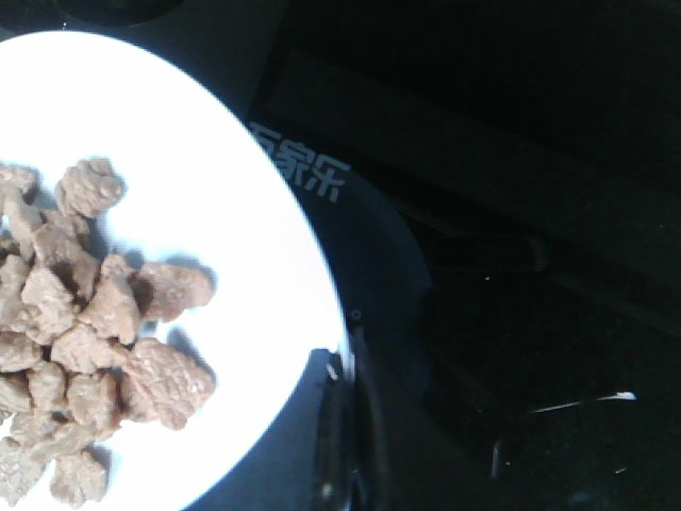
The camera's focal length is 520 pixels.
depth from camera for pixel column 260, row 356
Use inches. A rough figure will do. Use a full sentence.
The camera sees pixel column 260, row 356 at a depth of 5 inches.
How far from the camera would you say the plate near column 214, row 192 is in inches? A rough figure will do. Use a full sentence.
Seen from the camera, the plate near column 214, row 192 lies at a depth of 5 inches.
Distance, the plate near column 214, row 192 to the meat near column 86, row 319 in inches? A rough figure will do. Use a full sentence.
The 3D distance between the plate near column 214, row 192 and the meat near column 86, row 319 comes to 2 inches.
